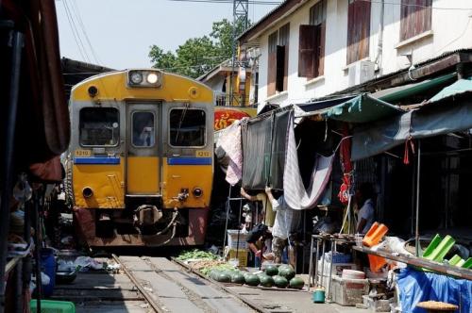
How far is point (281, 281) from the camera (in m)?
10.586
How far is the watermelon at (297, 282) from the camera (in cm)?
1056.2
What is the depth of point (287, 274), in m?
10.750
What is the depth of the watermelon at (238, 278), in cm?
1093.8
